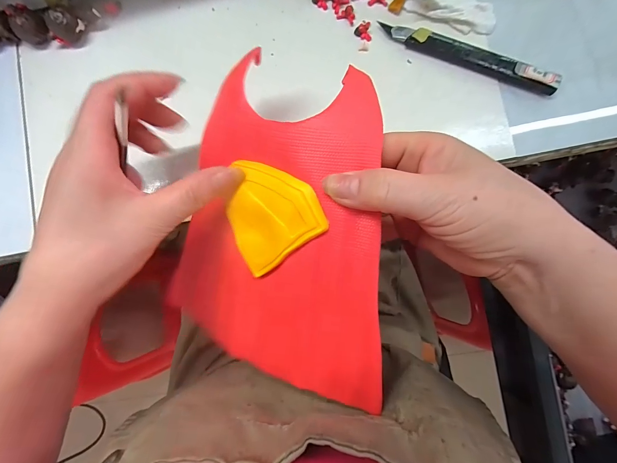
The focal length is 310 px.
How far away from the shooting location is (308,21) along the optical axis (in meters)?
0.267

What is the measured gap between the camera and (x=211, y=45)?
278mm

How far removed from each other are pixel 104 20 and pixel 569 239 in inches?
15.00

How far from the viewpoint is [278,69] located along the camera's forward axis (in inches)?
10.31

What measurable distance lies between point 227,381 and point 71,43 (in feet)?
1.026

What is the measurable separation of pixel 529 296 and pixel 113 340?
117.2 centimetres

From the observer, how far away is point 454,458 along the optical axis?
150 millimetres

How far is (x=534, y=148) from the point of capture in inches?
9.48

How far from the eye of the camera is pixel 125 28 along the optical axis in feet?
0.917

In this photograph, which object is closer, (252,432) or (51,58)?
(252,432)

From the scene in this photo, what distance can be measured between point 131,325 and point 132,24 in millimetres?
1005

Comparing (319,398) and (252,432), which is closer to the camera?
(252,432)

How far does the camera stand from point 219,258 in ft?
0.778

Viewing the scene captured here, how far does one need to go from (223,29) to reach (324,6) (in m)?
0.090

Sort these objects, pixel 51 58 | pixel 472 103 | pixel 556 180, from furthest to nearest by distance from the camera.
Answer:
pixel 556 180
pixel 51 58
pixel 472 103

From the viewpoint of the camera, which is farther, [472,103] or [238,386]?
[472,103]

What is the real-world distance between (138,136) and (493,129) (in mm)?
265

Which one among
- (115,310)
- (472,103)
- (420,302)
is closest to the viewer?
(472,103)

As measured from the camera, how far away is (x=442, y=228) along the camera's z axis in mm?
158

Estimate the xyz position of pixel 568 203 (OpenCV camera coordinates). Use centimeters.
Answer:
(43.2, -4.6, 51.8)

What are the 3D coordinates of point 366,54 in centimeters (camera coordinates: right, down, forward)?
(4.8, -14.8, 26.0)

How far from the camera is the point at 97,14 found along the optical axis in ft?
0.873

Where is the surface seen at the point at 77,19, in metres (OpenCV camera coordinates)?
(-0.193, -0.177, 0.260)
